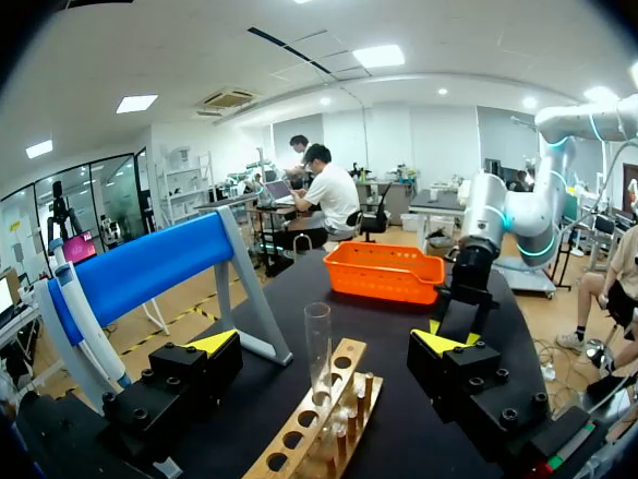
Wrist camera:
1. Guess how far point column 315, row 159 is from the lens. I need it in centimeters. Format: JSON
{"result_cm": 202.3}
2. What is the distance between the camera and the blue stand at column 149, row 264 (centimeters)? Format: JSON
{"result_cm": 21.3}
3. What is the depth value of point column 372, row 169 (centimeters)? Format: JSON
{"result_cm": 506.2}
